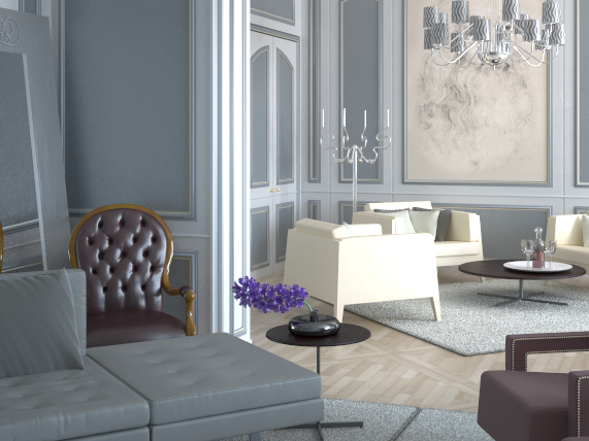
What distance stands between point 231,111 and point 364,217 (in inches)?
111

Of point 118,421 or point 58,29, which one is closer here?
point 118,421

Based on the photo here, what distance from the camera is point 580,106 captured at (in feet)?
24.2

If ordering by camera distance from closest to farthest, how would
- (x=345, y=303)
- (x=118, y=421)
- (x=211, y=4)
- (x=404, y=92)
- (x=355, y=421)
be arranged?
(x=118, y=421)
(x=355, y=421)
(x=211, y=4)
(x=345, y=303)
(x=404, y=92)

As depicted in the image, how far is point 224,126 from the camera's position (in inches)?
181

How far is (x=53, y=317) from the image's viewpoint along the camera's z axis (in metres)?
3.20

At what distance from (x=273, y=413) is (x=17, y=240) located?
198cm

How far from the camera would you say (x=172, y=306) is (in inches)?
187

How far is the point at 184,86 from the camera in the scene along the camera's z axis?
463 cm

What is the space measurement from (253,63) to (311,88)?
40.6 inches

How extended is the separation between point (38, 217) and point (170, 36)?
1.12 metres

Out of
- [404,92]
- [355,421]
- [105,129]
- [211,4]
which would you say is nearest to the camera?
[355,421]

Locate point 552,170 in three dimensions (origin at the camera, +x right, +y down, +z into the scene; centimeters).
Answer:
(215, -41, 751)

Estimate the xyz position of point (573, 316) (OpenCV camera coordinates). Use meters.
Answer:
(1.78, 0.61, 5.84)

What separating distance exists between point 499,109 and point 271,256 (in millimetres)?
2294

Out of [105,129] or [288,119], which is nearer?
[105,129]

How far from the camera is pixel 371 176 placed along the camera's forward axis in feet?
26.6

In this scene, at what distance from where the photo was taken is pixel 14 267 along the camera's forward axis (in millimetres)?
4448

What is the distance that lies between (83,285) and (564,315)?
11.5 feet

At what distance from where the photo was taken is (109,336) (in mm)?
4119

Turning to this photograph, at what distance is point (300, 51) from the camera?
27.0 feet

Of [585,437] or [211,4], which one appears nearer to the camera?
[585,437]

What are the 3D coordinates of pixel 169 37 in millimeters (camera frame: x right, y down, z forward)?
(-637, -934, 4637)
